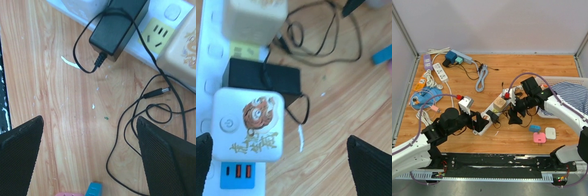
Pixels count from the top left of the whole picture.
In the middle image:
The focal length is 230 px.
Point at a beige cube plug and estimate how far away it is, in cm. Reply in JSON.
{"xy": [255, 5], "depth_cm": 20.8}
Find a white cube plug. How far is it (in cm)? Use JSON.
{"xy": [248, 125], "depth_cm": 17.5}
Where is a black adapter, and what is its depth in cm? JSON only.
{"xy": [259, 79], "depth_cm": 20.8}
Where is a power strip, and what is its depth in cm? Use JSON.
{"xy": [203, 60], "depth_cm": 24.0}
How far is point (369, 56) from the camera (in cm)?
36.8
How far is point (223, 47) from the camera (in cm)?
25.1
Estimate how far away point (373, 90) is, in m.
0.353
